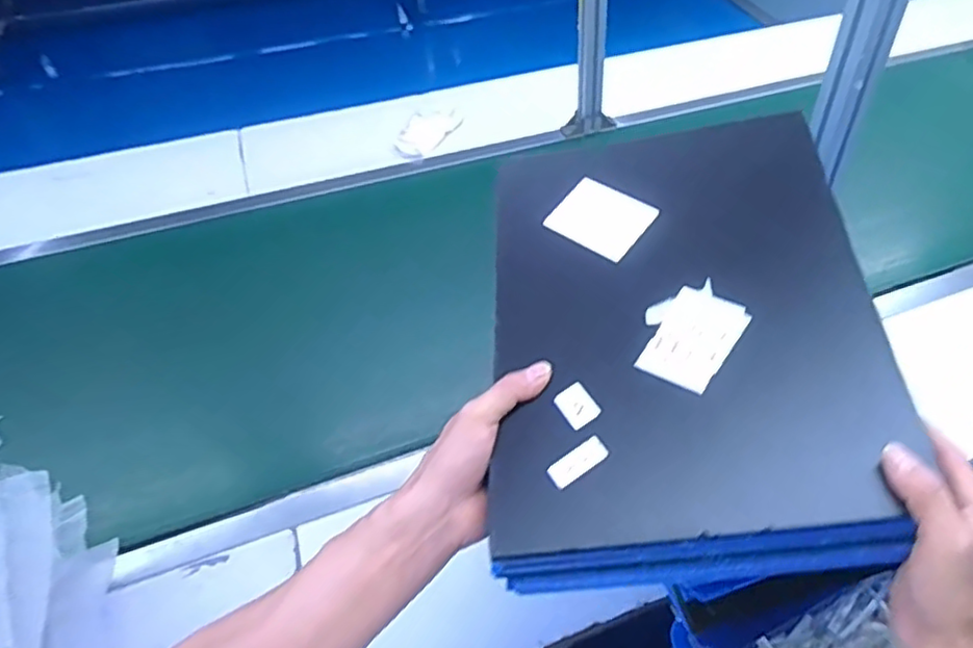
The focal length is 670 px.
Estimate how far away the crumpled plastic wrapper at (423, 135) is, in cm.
141.8
